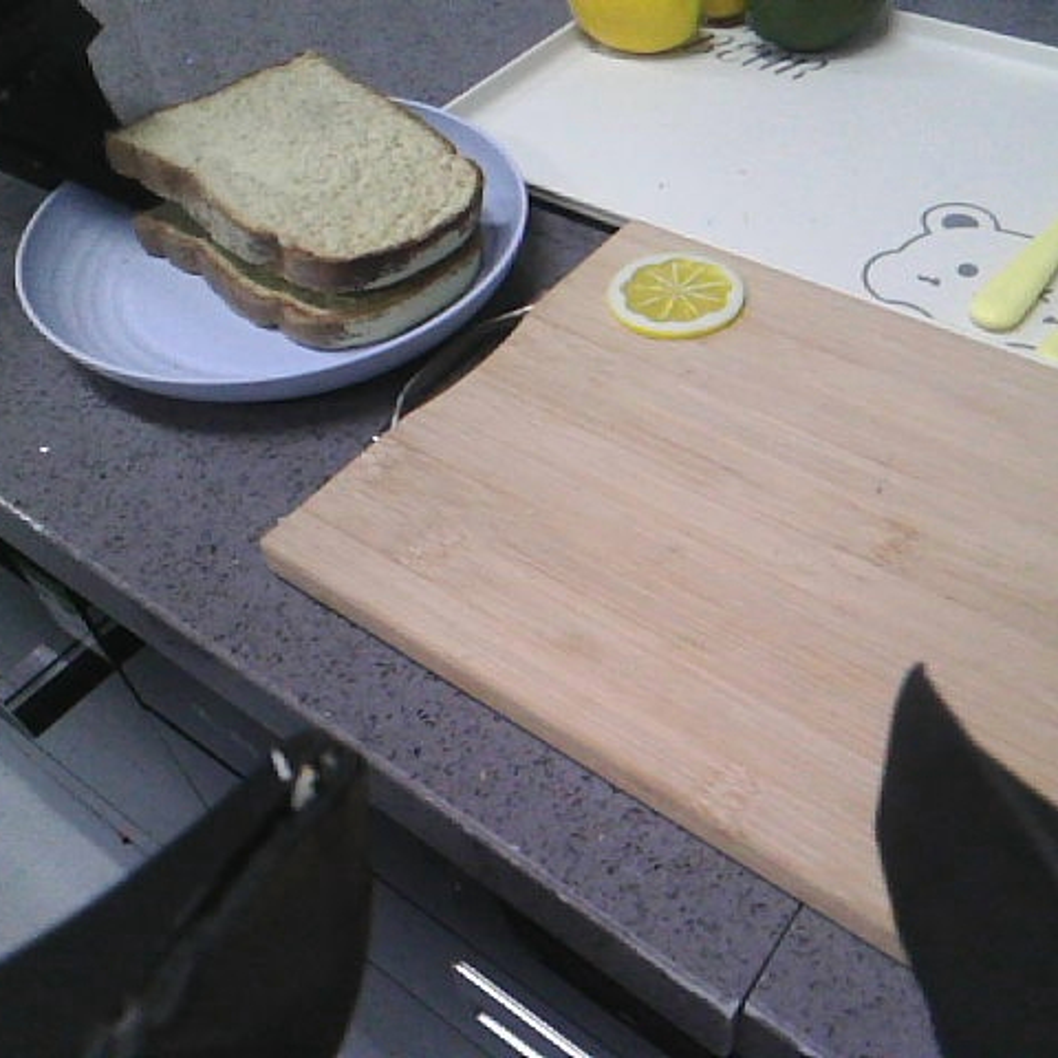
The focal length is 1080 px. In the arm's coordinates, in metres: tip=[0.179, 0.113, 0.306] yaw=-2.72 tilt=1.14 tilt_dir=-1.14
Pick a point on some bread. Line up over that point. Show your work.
Bread: at (309, 175)
Going straight down, the gripper lands: below the image
Error right in the image ≈ -0.131 m
Error up in the image ≈ 0.369 m
Image right, in the arm's axes = (cos(yaw), sin(yaw)) = (cos(-2.72), sin(-2.72)) = (-0.912, -0.409)
Image up, in the arm's axes = (-sin(yaw), cos(yaw)) = (0.409, -0.912)
Move = error right × image right + error up × image up = -0.131 × (-0.912, -0.409) + 0.369 × (0.409, -0.912) = (0.270, -0.283) m
Goal = tip + move = (0.179, 0.113) + (0.270, -0.283) = (0.449, -0.170) m
Length of the move = √(0.270² + (-0.283)²) = 0.391 m
Lined up before moving (within 0.02 m)? 0.391 ≥ 0.02, so no
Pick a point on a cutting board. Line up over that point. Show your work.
Cutting board: at (686, 556)
Going straight down, the gripper lands: below the image
Error right in the image ≈ 0.020 m
Error up in the image ≈ 0.187 m
Image right, in the arm's axes = (cos(yaw), sin(yaw)) = (cos(-2.72), sin(-2.72)) = (-0.912, -0.409)
Image up, in the arm's axes = (-sin(yaw), cos(yaw)) = (0.409, -0.912)
Move = error right × image right + error up × image up = 0.020 × (-0.912, -0.409) + 0.187 × (0.409, -0.912) = (0.058, -0.179) m
Goal = tip + move = (0.179, 0.113) + (0.058, -0.179) = (0.237, -0.066) m
Length of the move = √(0.058² + (-0.179)²) = 0.188 m
Lined up before moving (within 0.02 m)? 0.188 ≥ 0.02, so no
